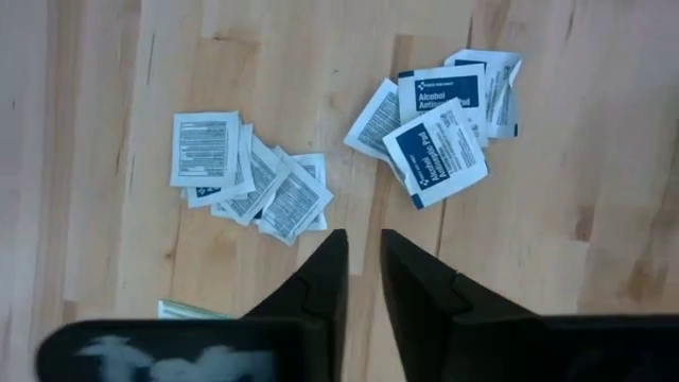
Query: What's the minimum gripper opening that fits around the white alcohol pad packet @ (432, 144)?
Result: 1.8in
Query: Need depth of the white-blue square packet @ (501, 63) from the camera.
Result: 8.0in
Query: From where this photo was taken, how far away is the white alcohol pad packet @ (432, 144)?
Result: 8.1in
